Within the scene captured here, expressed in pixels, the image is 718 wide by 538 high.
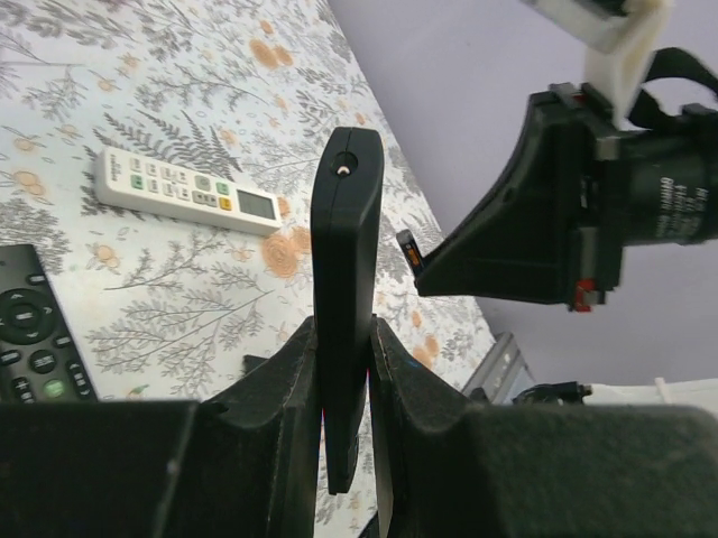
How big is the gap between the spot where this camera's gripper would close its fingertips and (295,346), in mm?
41

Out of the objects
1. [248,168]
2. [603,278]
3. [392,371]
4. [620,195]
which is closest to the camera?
[392,371]

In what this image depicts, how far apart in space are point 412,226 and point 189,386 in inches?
16.45

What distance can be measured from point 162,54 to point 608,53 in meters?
0.357

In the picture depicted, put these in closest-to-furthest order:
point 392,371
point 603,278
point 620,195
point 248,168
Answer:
1. point 392,371
2. point 620,195
3. point 603,278
4. point 248,168

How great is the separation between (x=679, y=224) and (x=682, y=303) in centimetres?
52.1

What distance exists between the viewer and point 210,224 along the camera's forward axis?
0.350m

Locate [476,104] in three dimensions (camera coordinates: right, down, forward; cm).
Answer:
(19.6, -26.2, 68.1)

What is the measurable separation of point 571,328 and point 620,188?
0.574 m

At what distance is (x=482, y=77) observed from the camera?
0.668 m

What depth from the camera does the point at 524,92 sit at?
0.643 metres

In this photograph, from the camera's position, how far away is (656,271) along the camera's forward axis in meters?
0.612

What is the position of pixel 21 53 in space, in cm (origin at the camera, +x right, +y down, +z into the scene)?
(-21.7, -14.5, 28.8)

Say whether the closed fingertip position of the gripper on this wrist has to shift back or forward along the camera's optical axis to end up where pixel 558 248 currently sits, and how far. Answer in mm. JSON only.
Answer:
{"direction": "forward", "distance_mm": 62}

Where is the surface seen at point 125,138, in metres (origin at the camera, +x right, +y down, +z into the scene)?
(-0.167, -0.100, 0.323)

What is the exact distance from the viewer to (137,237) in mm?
300

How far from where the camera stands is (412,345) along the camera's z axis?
1.675 feet

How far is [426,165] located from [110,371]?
609 mm

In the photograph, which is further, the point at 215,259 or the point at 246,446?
the point at 215,259

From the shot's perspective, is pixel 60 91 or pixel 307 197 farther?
pixel 307 197

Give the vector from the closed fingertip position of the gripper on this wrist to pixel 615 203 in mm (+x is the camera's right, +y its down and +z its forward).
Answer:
(114, -48, 37)

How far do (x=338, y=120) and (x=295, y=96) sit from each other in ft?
0.252

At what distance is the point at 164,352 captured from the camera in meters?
0.283

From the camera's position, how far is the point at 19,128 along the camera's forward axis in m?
0.268

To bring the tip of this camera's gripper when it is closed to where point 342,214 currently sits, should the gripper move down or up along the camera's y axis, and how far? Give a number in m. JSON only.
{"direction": "up", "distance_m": 0.029}

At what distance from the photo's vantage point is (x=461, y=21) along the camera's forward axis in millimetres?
665

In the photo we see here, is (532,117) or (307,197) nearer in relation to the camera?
(532,117)
